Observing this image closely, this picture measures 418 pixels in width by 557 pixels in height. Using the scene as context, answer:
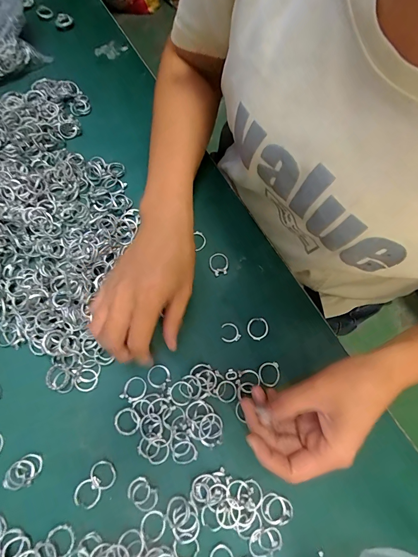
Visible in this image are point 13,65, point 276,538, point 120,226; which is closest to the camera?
point 276,538

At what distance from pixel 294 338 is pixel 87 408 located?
8.39 inches

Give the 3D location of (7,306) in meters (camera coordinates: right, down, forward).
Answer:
(-0.202, 0.028, 0.336)

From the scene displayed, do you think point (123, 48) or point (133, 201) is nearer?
point (133, 201)

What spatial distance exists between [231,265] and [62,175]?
0.22 m

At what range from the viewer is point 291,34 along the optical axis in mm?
189

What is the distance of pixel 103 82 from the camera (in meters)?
0.44

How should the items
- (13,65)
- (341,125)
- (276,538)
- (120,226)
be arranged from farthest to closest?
(13,65), (120,226), (276,538), (341,125)

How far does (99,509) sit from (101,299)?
18.0cm

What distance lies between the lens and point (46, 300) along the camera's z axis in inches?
12.96

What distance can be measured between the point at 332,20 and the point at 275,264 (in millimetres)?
234

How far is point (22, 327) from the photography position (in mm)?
332

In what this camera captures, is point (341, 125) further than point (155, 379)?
No

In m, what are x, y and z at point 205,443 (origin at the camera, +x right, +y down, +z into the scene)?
(-0.003, 0.149, 0.299)

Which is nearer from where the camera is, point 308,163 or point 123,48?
point 308,163

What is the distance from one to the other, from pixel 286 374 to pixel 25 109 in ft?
1.45

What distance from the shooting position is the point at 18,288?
1.101 ft

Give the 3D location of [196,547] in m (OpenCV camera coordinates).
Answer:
(-0.010, 0.224, 0.281)

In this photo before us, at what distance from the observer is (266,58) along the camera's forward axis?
7.99 inches

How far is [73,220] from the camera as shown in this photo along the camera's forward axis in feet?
1.22

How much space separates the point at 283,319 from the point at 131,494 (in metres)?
0.21

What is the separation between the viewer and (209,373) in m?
0.32

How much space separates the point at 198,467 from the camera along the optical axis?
0.980 feet
